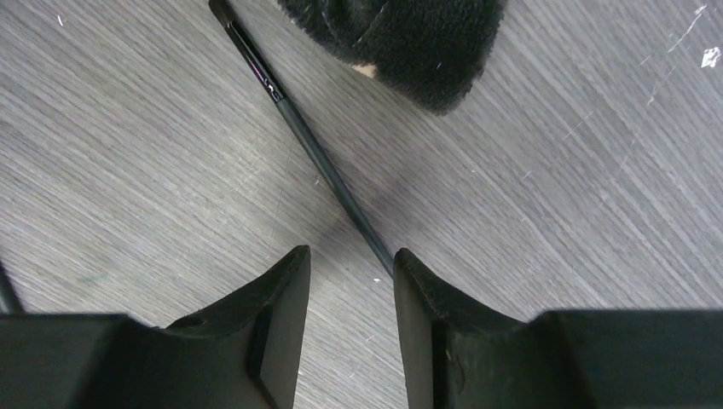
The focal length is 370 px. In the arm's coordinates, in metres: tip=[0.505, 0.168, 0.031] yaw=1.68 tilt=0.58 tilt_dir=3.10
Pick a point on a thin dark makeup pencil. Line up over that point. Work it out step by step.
Thin dark makeup pencil: at (320, 158)
Going straight down, the gripper lands at: (347, 241)
Error right in the picture: about -0.010 m
Error up in the picture: about 0.037 m
Picture right, in the arm's axes = (cos(yaw), sin(yaw)) = (cos(1.68), sin(1.68)) = (-0.109, 0.994)
Picture up, in the arm's axes = (-sin(yaw), cos(yaw)) = (-0.994, -0.109)
Move = error right * picture right + error up * picture up = -0.010 * (-0.109, 0.994) + 0.037 * (-0.994, -0.109) = (-0.036, -0.014) m
Target = tip + move = (0.505, 0.168) + (-0.036, -0.014) = (0.469, 0.154) m
Length of the move = sqrt((-0.036)^2 + (-0.014)^2) = 0.039 m
Lined up before moving (within 0.02 m)? 0.039 >= 0.02, so no
